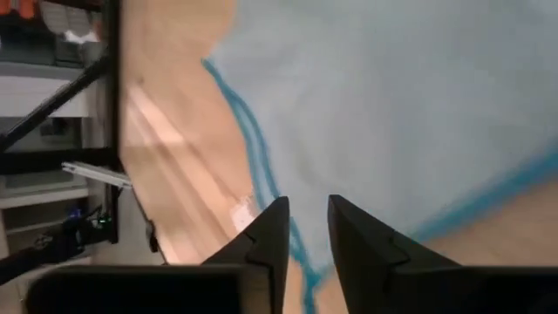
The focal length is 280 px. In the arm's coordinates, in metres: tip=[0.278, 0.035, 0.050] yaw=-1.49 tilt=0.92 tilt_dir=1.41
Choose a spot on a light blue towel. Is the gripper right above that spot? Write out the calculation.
Light blue towel: pixel (393, 96)
Going straight down, the gripper lands at: (392, 184)
Error right in the picture ≈ -0.003 m
Error up in the picture ≈ 0.044 m
Picture right, in the arm's axes = (cos(yaw), sin(yaw)) = (cos(-1.49), sin(-1.49)) = (0.081, -0.997)
Picture up, in the arm's axes = (-sin(yaw), cos(yaw)) = (0.997, 0.081)
Move = error right · picture right + error up · picture up = -0.003 · (0.081, -0.997) + 0.044 · (0.997, 0.081) = (0.044, 0.007) m
Target = tip + move = (0.278, 0.035) + (0.044, 0.007) = (0.322, 0.042) m
Distance to move = √(0.044² + 0.007²) = 0.045 m
Lined up (within 0.02 m)? 0.045 ≥ 0.02, so no
